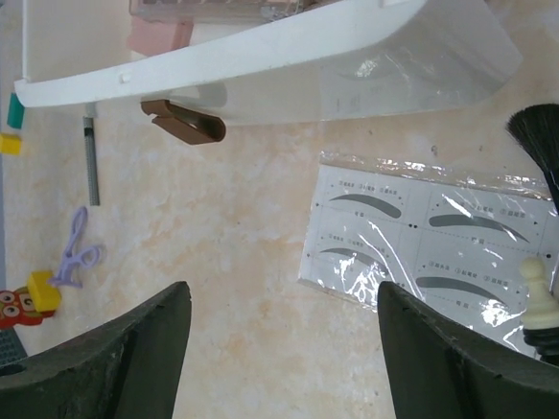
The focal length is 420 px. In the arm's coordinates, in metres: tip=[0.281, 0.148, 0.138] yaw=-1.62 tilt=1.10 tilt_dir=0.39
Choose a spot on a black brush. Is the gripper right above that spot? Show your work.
Black brush: at (545, 127)
Where the gripper would land: (420, 280)
Gap right in the picture ≈ 0.068 m
Gap up in the picture ≈ 0.074 m
Picture right, in the arm's axes = (cos(yaw), sin(yaw)) = (cos(-1.62), sin(-1.62)) = (-0.049, -0.999)
Picture up, in the arm's axes = (-sin(yaw), cos(yaw)) = (0.999, -0.049)
Move = gap right × picture right + gap up × picture up = 0.068 × (-0.049, -0.999) + 0.074 × (0.999, -0.049) = (0.071, -0.072) m
New position = tip + move = (0.281, 0.148) + (0.071, -0.072) = (0.352, 0.076) m
Distance to move = √(0.071² + (-0.072)²) = 0.101 m
Lined up (within 0.02 m)? 0.101 ≥ 0.02, so no
